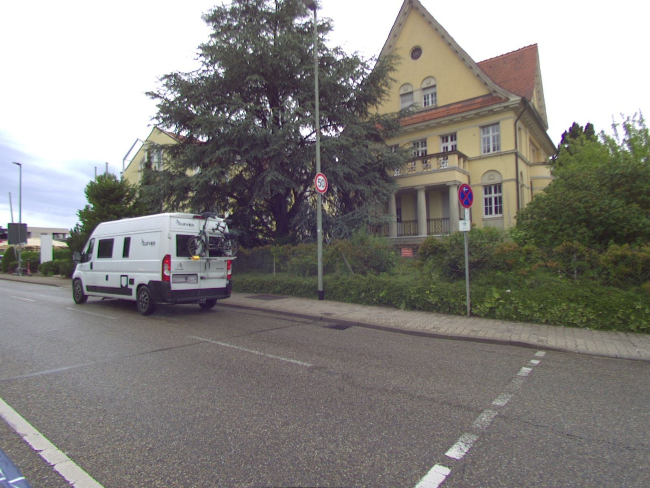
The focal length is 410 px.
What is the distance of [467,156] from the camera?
2284 cm

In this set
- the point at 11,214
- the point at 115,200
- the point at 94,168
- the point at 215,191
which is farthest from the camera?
the point at 11,214

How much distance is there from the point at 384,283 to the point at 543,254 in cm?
374

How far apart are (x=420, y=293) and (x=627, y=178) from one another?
17.1ft

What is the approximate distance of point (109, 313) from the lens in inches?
405

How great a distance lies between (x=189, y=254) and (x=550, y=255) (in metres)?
7.93

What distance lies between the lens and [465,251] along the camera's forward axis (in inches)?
435

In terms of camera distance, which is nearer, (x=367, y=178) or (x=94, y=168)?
(x=367, y=178)

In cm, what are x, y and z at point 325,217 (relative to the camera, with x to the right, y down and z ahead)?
(0, -108, 1698)

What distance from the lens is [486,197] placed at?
75.2 ft

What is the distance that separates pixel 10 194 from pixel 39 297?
90.9 feet

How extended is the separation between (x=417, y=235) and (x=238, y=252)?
1662 cm

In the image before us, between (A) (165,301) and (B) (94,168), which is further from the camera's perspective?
(B) (94,168)

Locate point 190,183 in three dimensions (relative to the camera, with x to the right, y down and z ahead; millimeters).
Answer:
(-5538, -2428, 16382)

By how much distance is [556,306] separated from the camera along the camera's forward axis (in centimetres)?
882

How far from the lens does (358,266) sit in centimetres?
1223

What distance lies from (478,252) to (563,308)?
6.86 feet

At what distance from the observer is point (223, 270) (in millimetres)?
9470

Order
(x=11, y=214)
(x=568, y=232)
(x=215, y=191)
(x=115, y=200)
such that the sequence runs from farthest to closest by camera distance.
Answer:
1. (x=11, y=214)
2. (x=115, y=200)
3. (x=215, y=191)
4. (x=568, y=232)

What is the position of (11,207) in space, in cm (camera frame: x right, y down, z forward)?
(-2801, -318, 3477)

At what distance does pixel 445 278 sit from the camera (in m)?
11.1

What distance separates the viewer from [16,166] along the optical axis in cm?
3166
